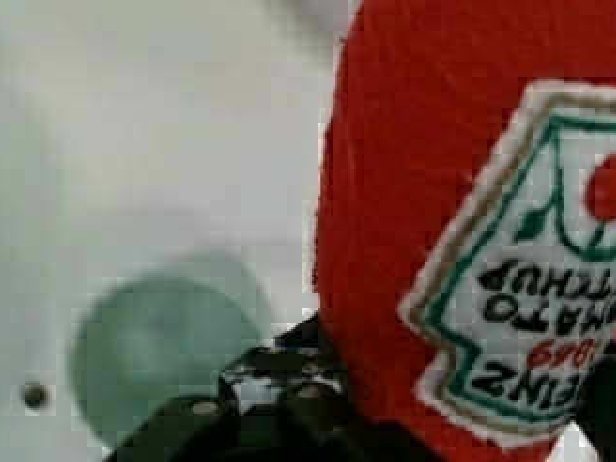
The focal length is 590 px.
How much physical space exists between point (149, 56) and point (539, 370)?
335 millimetres

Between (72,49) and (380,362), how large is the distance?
0.345m

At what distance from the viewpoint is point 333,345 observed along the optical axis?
126mm

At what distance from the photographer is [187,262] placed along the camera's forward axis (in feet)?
1.257

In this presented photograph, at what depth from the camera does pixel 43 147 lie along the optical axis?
1.262ft

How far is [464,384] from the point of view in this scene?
0.376 ft

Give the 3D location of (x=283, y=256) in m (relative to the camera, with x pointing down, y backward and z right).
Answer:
(0.017, -0.381, -0.015)

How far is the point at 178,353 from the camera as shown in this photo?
38.0 cm

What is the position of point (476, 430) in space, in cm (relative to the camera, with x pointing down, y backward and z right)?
(4.0, -11.9, 3.4)

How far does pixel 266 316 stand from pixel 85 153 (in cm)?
15.6

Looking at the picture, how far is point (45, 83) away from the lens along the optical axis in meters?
0.384

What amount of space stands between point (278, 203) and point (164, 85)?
0.105 metres

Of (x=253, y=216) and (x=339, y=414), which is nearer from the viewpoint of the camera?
(x=339, y=414)

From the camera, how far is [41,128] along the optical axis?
38.4cm

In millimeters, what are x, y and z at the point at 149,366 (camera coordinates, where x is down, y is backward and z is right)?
(86, -379, -100)

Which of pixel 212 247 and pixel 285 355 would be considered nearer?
pixel 285 355

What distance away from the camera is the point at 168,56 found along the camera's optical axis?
383 millimetres

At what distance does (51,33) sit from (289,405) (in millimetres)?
360

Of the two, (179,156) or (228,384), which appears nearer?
(228,384)

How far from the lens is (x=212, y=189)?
0.382m

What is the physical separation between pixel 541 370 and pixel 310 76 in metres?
0.301
